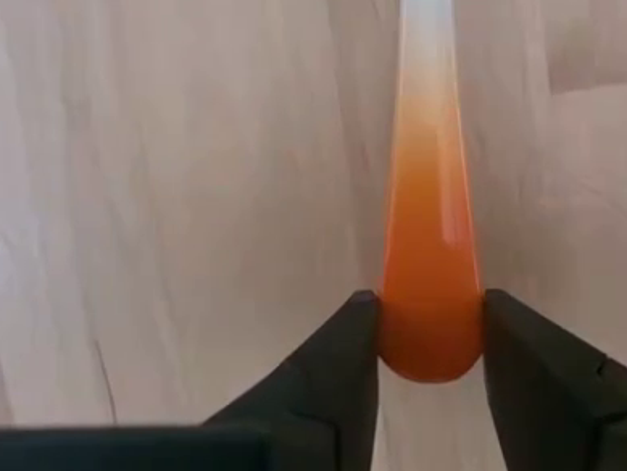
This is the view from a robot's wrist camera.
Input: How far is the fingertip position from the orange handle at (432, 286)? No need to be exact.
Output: ~0.01 metres
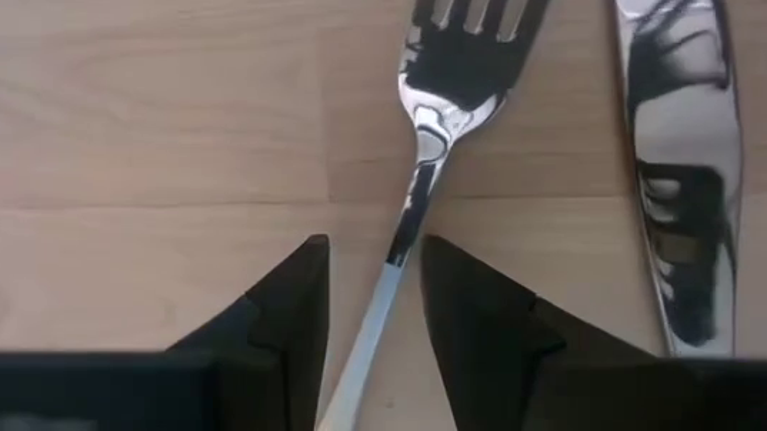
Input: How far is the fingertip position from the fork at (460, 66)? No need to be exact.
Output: ~0.05 metres
